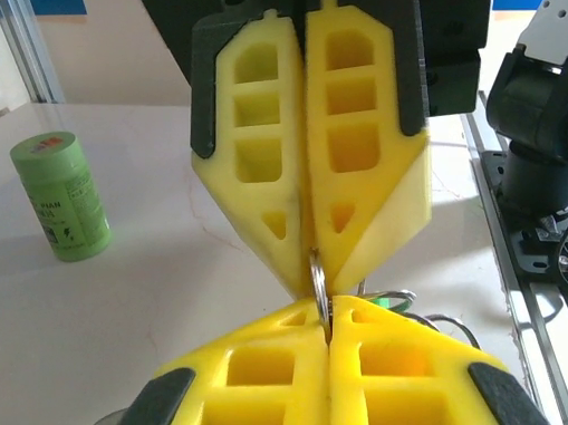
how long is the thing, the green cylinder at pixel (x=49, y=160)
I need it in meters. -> about 0.113 m
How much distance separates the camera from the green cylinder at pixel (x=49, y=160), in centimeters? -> about 34.3 cm
